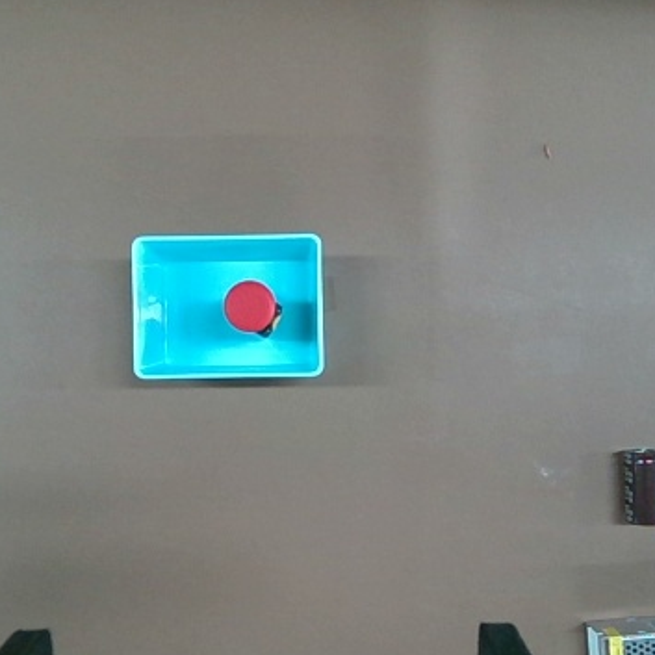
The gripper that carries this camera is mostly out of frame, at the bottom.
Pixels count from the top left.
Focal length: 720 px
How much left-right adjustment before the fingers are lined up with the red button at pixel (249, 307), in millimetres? About 40 mm to the left.
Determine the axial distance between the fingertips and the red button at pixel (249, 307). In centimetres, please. The red button at pixel (249, 307) is 38.8 cm ahead.
